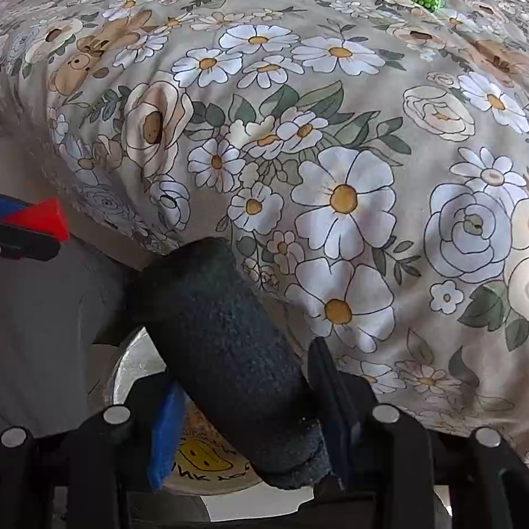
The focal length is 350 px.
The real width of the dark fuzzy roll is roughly 3.1 cm.
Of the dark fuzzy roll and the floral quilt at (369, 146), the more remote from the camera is the floral quilt.
